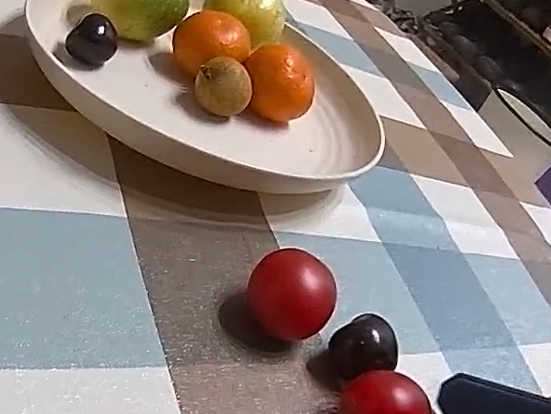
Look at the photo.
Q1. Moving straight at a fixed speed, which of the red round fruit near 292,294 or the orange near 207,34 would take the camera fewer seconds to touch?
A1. the red round fruit

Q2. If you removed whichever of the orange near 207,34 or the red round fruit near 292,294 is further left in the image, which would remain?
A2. the red round fruit

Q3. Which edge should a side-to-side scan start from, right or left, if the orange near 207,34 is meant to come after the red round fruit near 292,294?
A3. right

